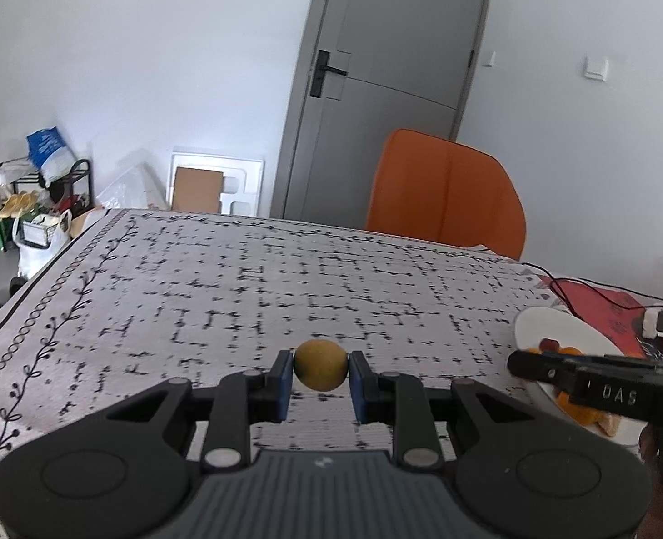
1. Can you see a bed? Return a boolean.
false
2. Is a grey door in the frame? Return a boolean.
true
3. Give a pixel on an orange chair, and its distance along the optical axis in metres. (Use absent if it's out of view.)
[449, 193], 0.761 metres
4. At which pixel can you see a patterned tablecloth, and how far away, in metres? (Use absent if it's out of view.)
[244, 294], 0.298 metres
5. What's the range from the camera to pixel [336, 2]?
1.169 metres
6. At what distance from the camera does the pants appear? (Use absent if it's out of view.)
absent
